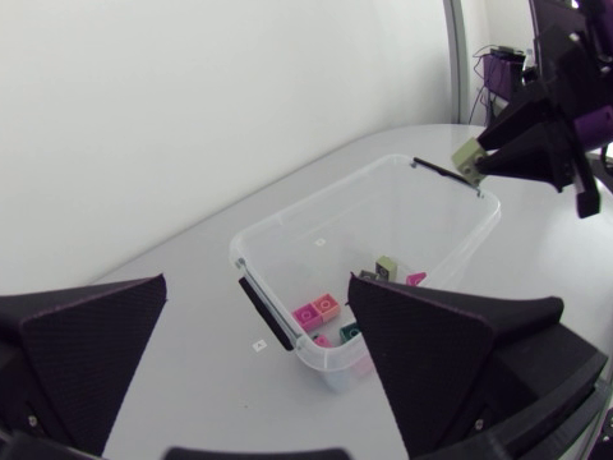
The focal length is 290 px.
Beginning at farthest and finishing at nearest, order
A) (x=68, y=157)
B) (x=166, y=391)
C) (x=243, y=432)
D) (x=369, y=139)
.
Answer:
(x=369, y=139), (x=68, y=157), (x=166, y=391), (x=243, y=432)

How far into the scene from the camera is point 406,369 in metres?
0.079

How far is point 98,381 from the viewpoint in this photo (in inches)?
2.20

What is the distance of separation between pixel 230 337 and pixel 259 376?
8.4cm

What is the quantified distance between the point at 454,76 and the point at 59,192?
119.5cm

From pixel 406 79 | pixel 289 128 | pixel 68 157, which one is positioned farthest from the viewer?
pixel 406 79

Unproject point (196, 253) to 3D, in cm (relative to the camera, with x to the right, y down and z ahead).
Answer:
(-23.2, 5.3, 58.0)

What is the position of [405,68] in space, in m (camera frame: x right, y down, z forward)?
(0.405, -0.599, 0.942)

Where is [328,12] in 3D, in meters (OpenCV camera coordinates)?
(0.091, -0.601, 0.644)

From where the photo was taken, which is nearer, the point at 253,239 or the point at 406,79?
the point at 253,239

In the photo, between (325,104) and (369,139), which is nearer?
(325,104)

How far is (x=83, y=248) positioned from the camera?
50.4cm

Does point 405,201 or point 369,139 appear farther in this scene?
point 369,139

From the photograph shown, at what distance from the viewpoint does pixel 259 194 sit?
722 millimetres

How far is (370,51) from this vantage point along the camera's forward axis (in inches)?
31.49

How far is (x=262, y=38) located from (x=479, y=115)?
132.2 centimetres

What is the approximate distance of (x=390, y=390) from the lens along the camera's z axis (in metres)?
0.087

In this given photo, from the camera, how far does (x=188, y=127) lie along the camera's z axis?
559 millimetres

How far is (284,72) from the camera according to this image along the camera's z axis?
64.7 cm

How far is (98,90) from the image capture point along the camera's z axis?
1.316ft

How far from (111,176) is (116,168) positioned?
2.2 centimetres

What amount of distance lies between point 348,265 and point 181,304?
296 mm

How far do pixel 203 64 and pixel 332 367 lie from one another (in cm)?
60.2
